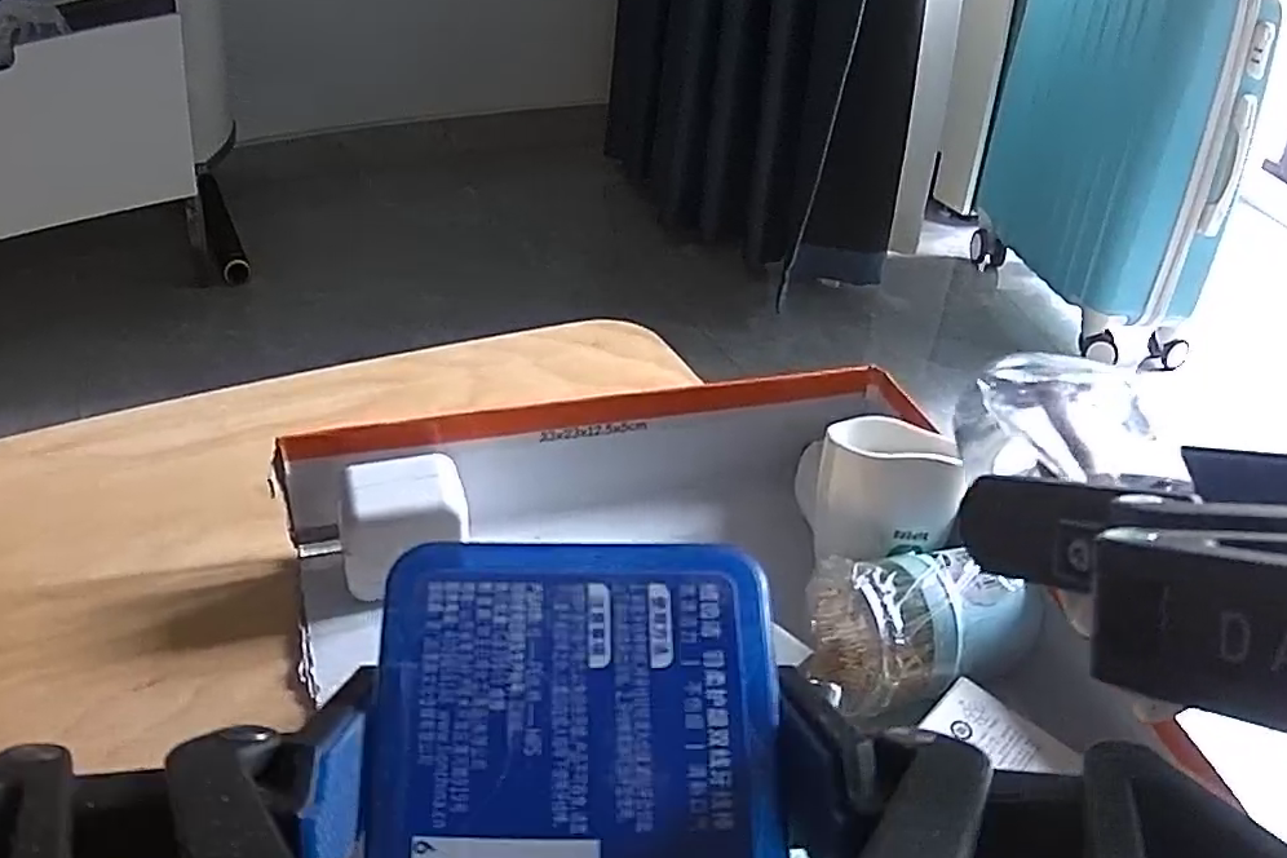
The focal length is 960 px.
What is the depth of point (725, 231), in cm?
136.3
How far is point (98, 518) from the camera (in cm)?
33.6
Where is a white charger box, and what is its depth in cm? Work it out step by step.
Location: (392, 505)
Edges: (339, 536), (467, 518)
Size in the image = sqrt((467 - 339)^2 + (536 - 518)^2) = 129 px
True size ≈ 4.0 cm
Depth = focal length * true size / size in the image = 960 * 4.0 / 129 = 29.8 cm
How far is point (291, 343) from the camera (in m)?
1.139
